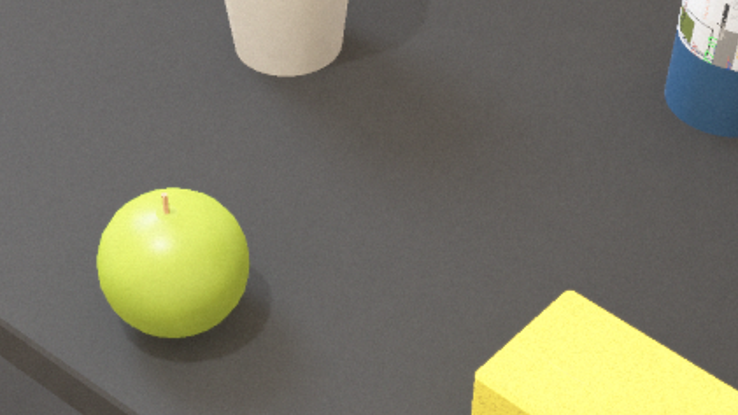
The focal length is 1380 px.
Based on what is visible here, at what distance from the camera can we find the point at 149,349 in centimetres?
57.6

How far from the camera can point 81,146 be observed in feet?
2.193

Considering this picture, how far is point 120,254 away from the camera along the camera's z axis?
547mm

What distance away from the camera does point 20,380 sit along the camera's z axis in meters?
1.723

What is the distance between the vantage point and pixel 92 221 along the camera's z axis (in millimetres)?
631

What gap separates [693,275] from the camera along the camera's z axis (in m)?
0.609

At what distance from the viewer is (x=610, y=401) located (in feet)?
1.662

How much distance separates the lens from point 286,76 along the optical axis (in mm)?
708
